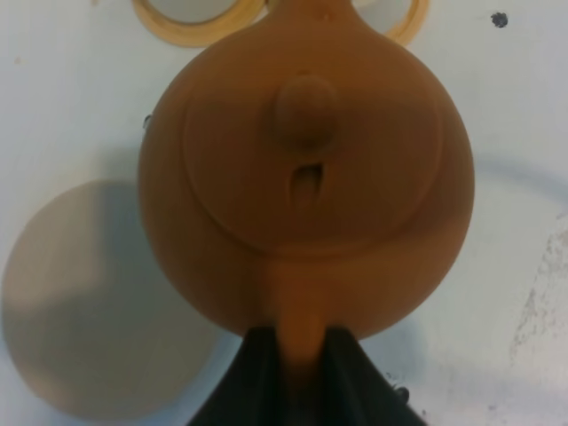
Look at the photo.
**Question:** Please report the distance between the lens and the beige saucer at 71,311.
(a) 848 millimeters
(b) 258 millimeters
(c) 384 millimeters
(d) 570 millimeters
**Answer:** (b) 258 millimeters

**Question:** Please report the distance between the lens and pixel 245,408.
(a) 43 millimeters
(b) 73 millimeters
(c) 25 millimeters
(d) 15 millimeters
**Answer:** (b) 73 millimeters

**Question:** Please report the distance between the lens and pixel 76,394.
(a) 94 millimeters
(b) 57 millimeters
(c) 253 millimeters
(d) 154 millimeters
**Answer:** (c) 253 millimeters

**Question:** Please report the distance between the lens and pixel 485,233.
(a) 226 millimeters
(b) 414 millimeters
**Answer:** (a) 226 millimeters

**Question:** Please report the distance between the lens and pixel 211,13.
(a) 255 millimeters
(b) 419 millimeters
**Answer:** (a) 255 millimeters

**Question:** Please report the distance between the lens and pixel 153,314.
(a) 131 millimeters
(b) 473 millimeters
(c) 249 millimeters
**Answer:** (c) 249 millimeters

